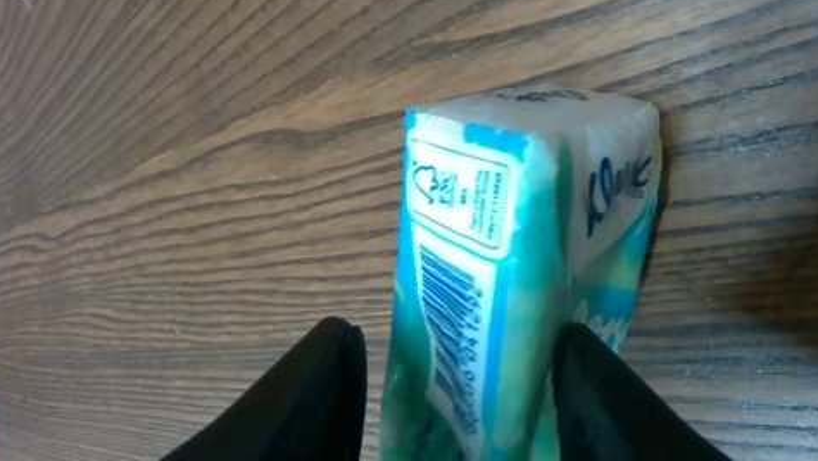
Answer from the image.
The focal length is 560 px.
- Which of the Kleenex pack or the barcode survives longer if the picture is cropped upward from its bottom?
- The Kleenex pack
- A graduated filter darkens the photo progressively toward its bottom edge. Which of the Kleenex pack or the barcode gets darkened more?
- The barcode
